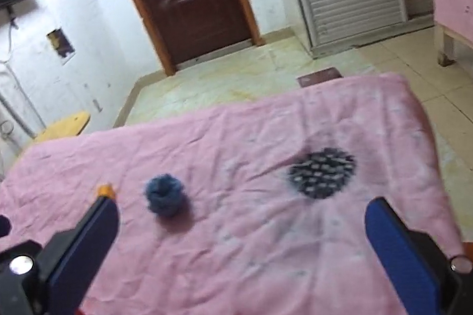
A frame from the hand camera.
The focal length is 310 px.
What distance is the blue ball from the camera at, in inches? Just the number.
9.1
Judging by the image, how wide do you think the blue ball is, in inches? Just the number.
1.2
